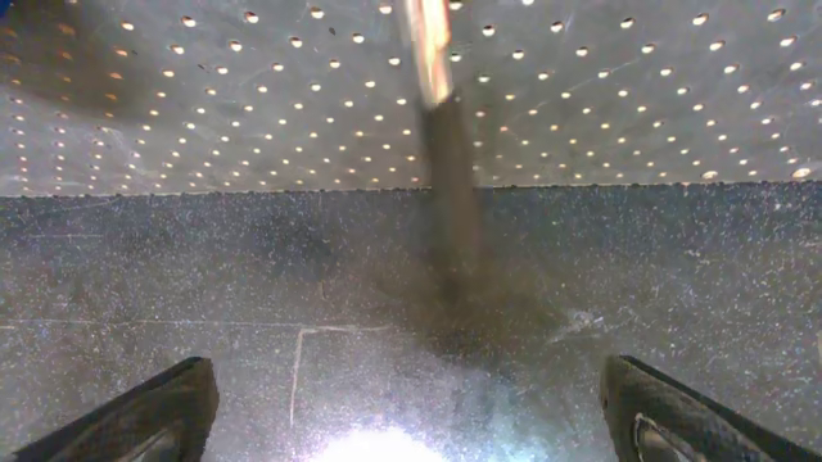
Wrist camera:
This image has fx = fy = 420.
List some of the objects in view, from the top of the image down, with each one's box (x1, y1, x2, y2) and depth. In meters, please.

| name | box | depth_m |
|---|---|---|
| perforated metal plate | [0, 0, 822, 195] | 0.208 |
| blurry brown stick | [406, 0, 480, 303] | 0.244 |

